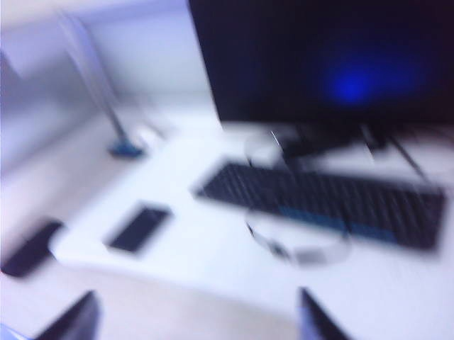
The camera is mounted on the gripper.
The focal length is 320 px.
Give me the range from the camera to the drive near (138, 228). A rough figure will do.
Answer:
63 cm.
